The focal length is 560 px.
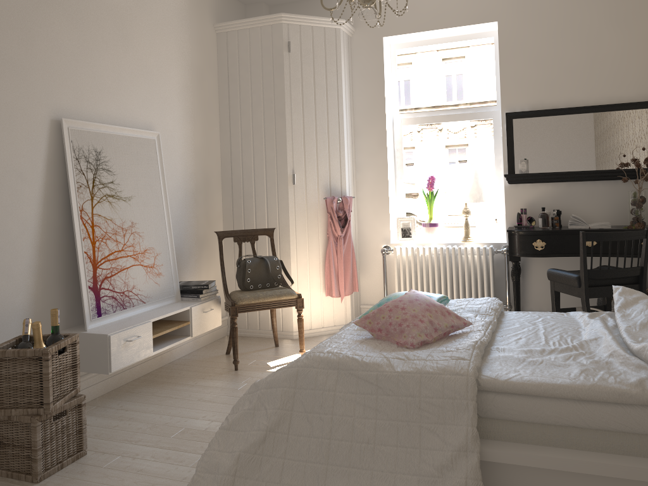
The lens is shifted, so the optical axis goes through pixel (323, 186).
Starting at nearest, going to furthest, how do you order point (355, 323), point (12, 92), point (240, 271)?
1. point (355, 323)
2. point (12, 92)
3. point (240, 271)

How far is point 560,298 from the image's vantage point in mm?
4328

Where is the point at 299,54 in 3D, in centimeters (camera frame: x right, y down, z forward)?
(-20, -107, 451)

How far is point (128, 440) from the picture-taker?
2.65m

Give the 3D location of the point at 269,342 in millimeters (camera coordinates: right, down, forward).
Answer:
(-425, 1211, 4337)

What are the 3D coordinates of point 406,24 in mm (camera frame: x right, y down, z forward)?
(704, -1380, 4762)

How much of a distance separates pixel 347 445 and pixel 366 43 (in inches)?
144

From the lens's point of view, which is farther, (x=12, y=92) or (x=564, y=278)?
(x=564, y=278)

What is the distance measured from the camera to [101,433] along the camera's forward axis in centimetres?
274

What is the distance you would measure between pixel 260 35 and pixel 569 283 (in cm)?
295

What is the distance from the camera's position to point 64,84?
3134mm

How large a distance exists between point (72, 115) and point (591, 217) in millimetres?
3688

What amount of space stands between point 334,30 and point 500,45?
1349 millimetres

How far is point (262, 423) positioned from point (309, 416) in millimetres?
177

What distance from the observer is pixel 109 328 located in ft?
10.0

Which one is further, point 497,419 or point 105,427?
point 105,427

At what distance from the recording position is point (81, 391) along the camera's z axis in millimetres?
3139

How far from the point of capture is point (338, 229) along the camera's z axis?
14.8ft

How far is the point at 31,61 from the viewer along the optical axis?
2.93m

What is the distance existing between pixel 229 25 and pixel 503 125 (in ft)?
7.79

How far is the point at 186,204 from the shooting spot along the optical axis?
4178 mm

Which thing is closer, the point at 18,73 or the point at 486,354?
the point at 486,354

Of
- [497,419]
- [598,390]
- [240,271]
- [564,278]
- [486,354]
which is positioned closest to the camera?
[598,390]
